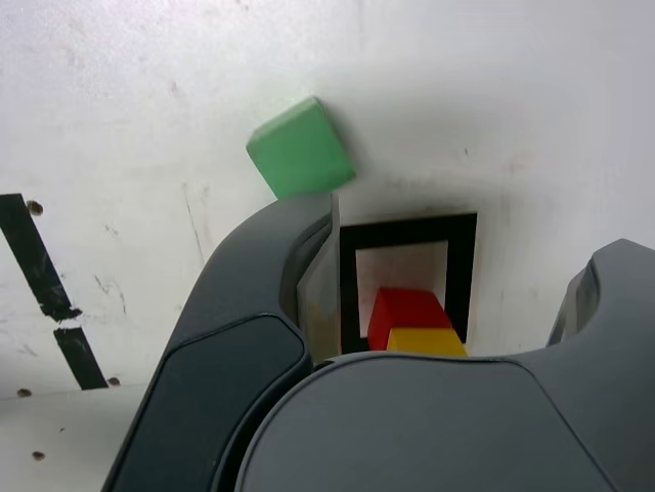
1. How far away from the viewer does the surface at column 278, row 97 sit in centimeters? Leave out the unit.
21.6
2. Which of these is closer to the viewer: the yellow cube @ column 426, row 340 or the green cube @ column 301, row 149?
green cube
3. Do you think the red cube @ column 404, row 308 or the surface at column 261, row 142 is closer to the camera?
surface at column 261, row 142
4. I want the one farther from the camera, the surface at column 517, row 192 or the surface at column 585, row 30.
surface at column 517, row 192
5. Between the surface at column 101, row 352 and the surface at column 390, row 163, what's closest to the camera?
surface at column 390, row 163
